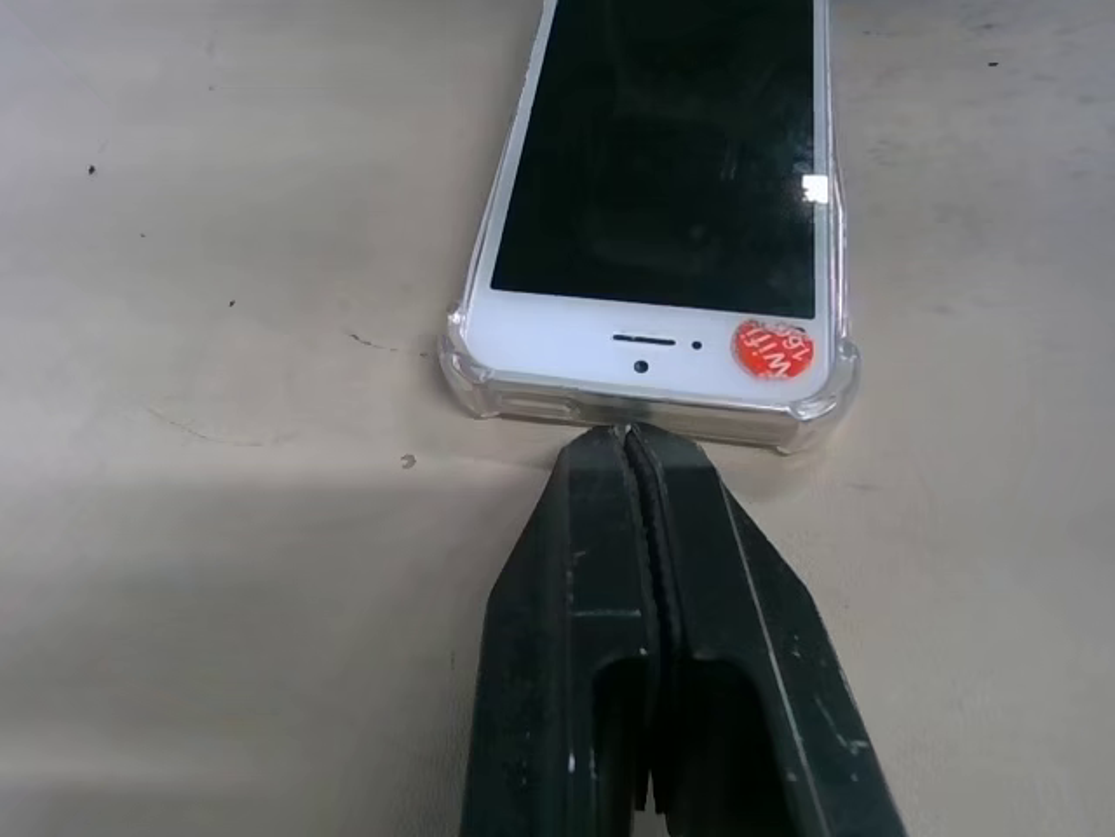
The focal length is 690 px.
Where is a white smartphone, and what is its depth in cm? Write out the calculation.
Location: (655, 271)
Edges: (483, 224), (842, 224)
Size in pixels = 842 - 483 = 359 px
Physical size ≈ 5.9 cm
Distance = focal length * physical size / size in pixels = 690 * 5.9 / 359 = 11.3 cm
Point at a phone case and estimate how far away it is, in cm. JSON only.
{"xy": [795, 426], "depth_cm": 9.7}
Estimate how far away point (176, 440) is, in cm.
10.4
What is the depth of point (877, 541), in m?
0.09
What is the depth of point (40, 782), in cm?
8.0
